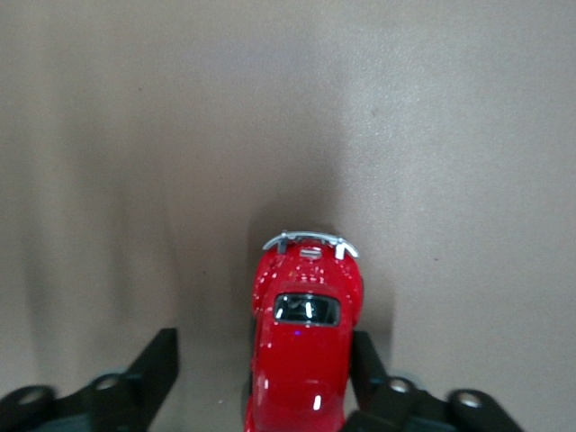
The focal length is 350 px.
fingertips to the toy at pixel (309,290), full move in tool frame pls
Measure in centimeters. Digits only. Positive means right and down and forward. +1.7, -3.7, -3.2
